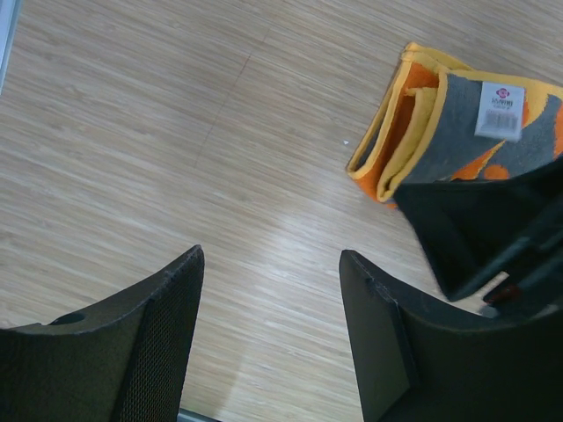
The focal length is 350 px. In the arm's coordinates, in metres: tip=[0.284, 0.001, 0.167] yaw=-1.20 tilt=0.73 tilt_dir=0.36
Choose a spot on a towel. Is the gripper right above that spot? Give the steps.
Towel: pixel (420, 140)
Spot straight below the gripper: (274, 206)
Offset right in the picture ≈ 0.109 m
Offset up in the picture ≈ 0.055 m
Picture right, in the arm's axes = (cos(yaw), sin(yaw)) = (cos(-1.20), sin(-1.20)) = (0.362, -0.932)
Picture up, in the arm's axes = (-sin(yaw), cos(yaw)) = (0.932, 0.362)
Move = offset right · picture right + offset up · picture up = 0.109 · (0.362, -0.932) + 0.055 · (0.932, 0.362) = (0.091, -0.082) m
Goal = tip + move = (0.284, 0.001) + (0.091, -0.082) = (0.375, -0.081) m
Distance to move = √(0.091² + (-0.082)²) = 0.122 m
Lined up (within 0.02 m)? 0.122 ≥ 0.02, so no
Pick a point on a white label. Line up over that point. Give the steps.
White label: pixel (501, 105)
Spot straight below the gripper: (274, 206)
Offset right in the picture ≈ 0.171 m
Offset up in the picture ≈ 0.082 m
Picture right, in the arm's axes = (cos(yaw), sin(yaw)) = (cos(-1.20), sin(-1.20)) = (0.362, -0.932)
Picture up, in the arm's axes = (-sin(yaw), cos(yaw)) = (0.932, 0.362)
Move = offset right · picture right + offset up · picture up = 0.171 · (0.362, -0.932) + 0.082 · (0.932, 0.362) = (0.138, -0.130) m
Goal = tip + move = (0.284, 0.001) + (0.138, -0.130) = (0.422, -0.129) m
Distance to move = √(0.138² + (-0.130)²) = 0.190 m
Lined up before the move (within 0.02 m)? 0.190 ≥ 0.02, so no
